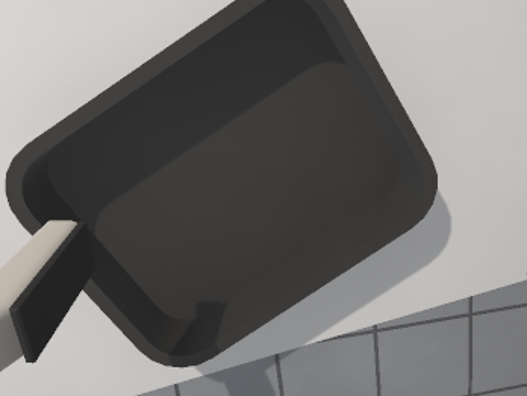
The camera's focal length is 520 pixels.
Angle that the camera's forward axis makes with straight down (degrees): 18
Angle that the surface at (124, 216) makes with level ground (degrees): 0
